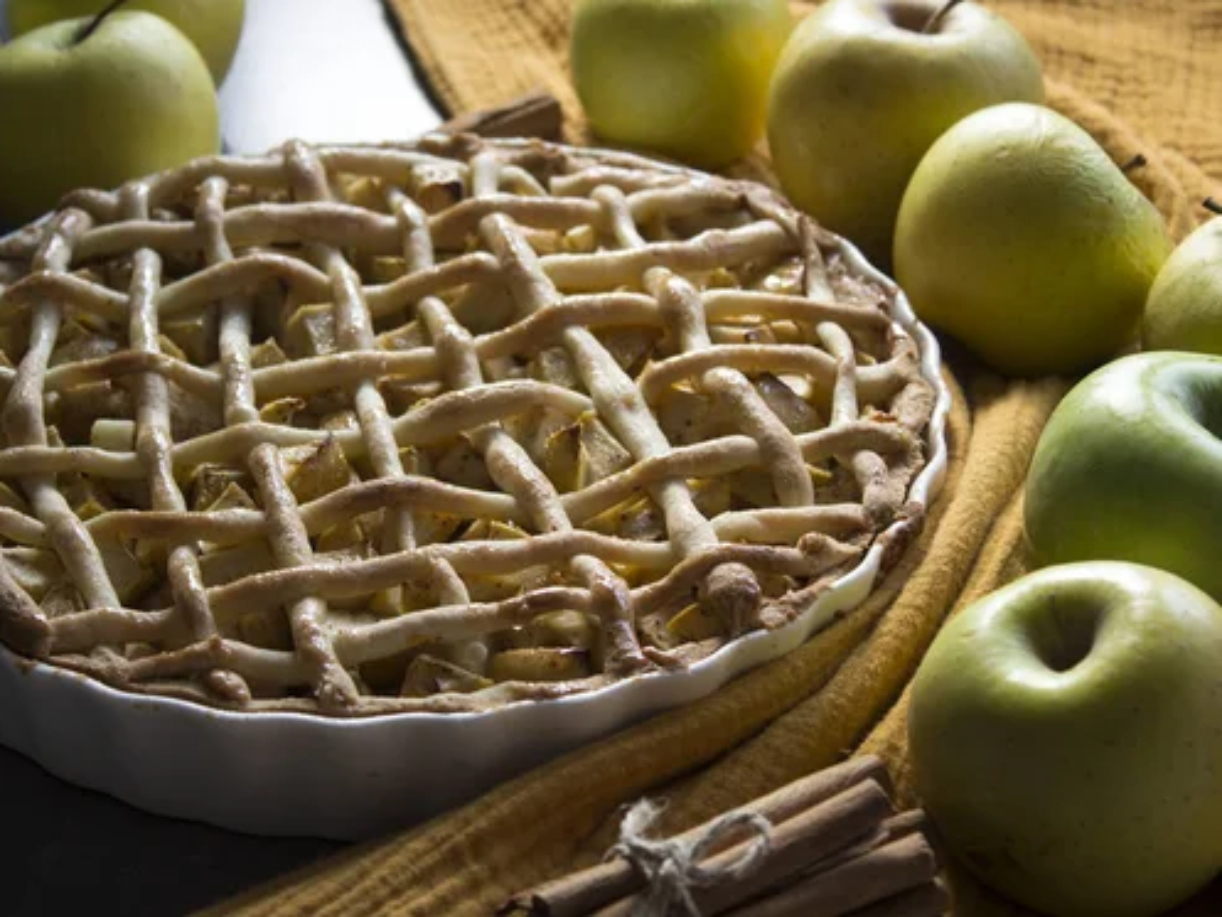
the yellow-green apple at pixel 1028,242 vs the cinnamon stick at pixel 874,839 farther: the yellow-green apple
the lattice pastry crust at pixel 397,424 depth (from camera): 27.8 inches
the white ceramic pie dish depth (from camera): 25.0 inches
viewer distance to the green apple at pixel 883,99: 31.8 inches
distance camera to pixel 795,672: 25.9 inches
